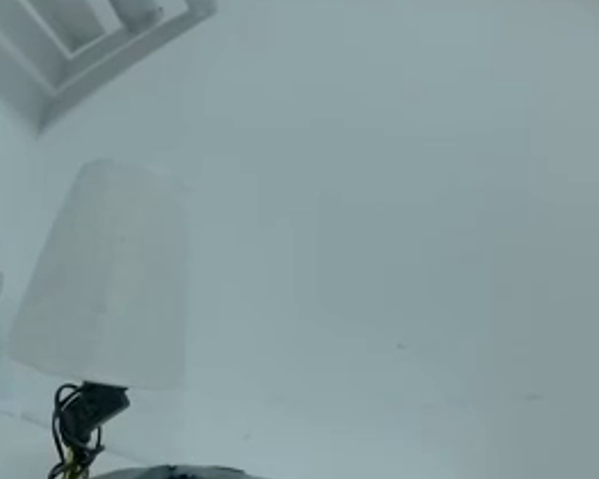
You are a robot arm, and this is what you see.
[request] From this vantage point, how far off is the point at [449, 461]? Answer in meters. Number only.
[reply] 0.570
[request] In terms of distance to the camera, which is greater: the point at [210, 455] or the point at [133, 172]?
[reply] point at [210, 455]
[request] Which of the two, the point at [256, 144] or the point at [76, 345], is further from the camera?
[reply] point at [256, 144]
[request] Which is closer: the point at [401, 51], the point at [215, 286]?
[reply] point at [215, 286]
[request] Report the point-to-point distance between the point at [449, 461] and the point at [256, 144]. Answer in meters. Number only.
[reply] 0.750
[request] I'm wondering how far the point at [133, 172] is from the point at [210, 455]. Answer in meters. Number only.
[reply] 0.553
